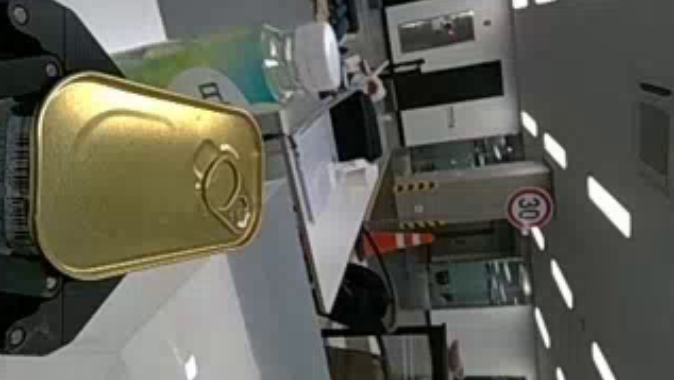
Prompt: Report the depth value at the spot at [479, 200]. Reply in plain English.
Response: The camera sees the spot at [479, 200] at a depth of 7.95m.

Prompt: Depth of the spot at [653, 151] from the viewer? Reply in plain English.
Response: The spot at [653, 151] appears at a camera distance of 4.01m.

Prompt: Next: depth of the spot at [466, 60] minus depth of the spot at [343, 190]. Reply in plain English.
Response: The depth of the spot at [466, 60] minus the depth of the spot at [343, 190] comes out to 6.75m.

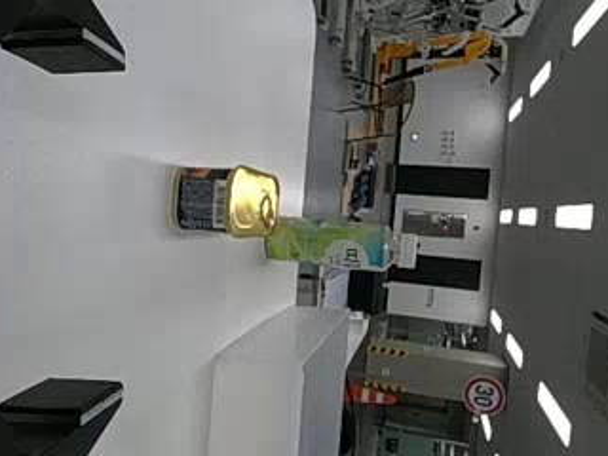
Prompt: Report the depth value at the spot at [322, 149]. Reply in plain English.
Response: The camera sees the spot at [322, 149] at a depth of 4.26m.

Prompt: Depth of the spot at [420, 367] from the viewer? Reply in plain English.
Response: The spot at [420, 367] appears at a camera distance of 7.71m.

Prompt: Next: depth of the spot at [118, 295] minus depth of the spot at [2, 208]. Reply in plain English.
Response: The depth of the spot at [118, 295] minus the depth of the spot at [2, 208] comes out to 0.08m.

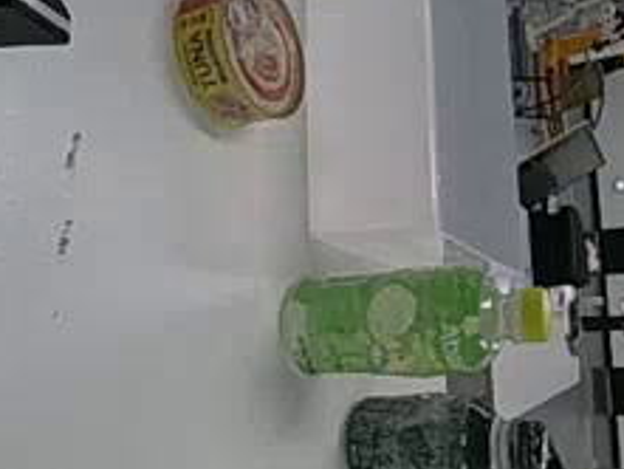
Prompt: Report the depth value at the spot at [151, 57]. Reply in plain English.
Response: The camera sees the spot at [151, 57] at a depth of 0.31m.

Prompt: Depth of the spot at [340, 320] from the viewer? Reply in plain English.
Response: The spot at [340, 320] appears at a camera distance of 0.36m.

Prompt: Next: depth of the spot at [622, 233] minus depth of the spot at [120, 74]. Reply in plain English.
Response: The depth of the spot at [622, 233] minus the depth of the spot at [120, 74] comes out to 7.40m.

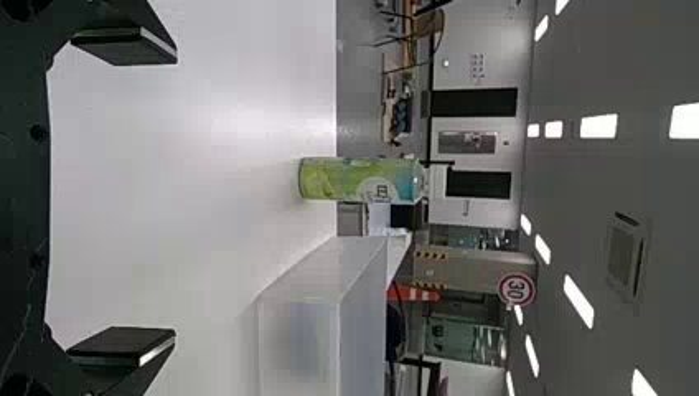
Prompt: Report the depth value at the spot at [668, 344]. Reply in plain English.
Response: The camera sees the spot at [668, 344] at a depth of 3.08m.

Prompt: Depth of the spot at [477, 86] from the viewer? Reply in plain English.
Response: The spot at [477, 86] appears at a camera distance of 8.22m.

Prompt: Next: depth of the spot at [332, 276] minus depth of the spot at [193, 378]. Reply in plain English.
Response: The depth of the spot at [332, 276] minus the depth of the spot at [193, 378] comes out to 0.13m.

